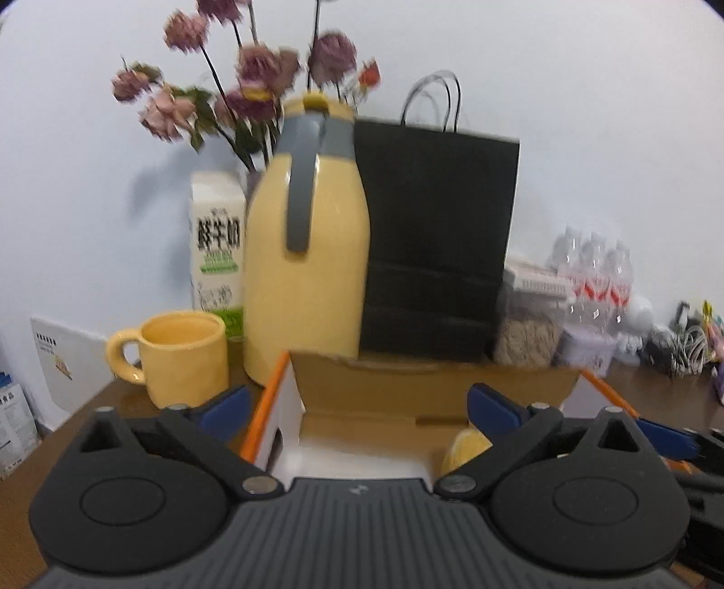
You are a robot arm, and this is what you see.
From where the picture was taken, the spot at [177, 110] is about 31 centimeters away.
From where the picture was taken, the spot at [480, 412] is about 12 centimeters away.
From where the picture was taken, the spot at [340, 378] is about 30 centimeters away.
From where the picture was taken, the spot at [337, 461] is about 27 centimeters away.
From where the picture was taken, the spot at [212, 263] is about 41 centimeters away.
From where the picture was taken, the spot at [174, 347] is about 27 centimeters away.
